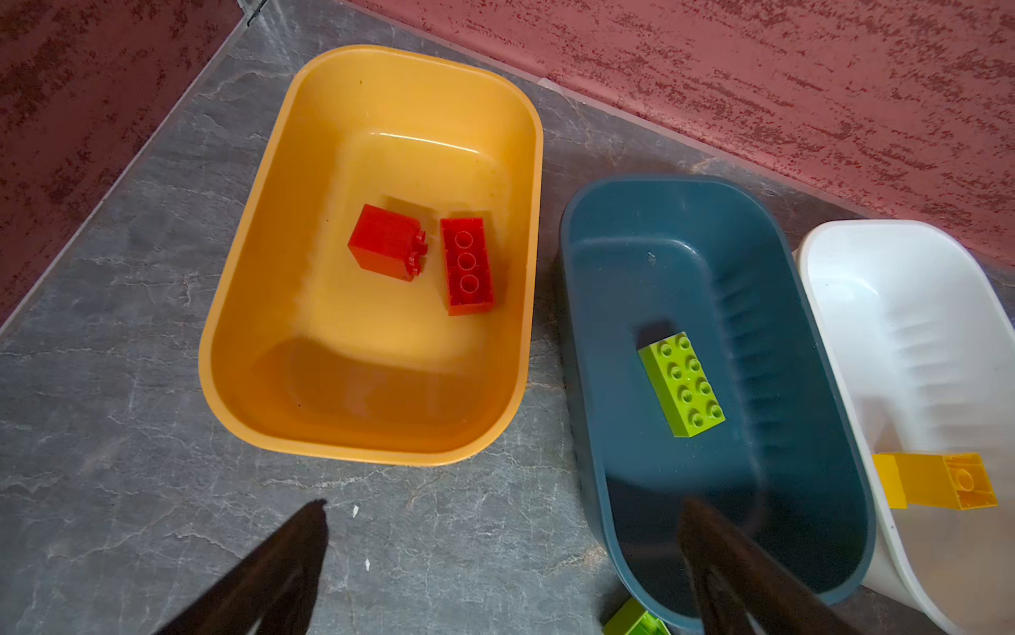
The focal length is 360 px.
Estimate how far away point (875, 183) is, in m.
0.362
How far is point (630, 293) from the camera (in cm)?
28.9
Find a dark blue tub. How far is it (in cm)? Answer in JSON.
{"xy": [674, 252], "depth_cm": 30.5}
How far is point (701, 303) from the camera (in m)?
0.295
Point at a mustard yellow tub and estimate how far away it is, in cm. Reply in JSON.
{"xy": [340, 364], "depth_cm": 24.1}
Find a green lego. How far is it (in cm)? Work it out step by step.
Location: (692, 411)
Edges: (657, 397), (704, 375)
Span in the image = √((704 − 657)² + (397 − 375)²) = 52 px
Actual span ≈ 3.7 cm
Depth = focal length × actual span / span in the image = 360 × 3.7 / 52 = 25.6 cm
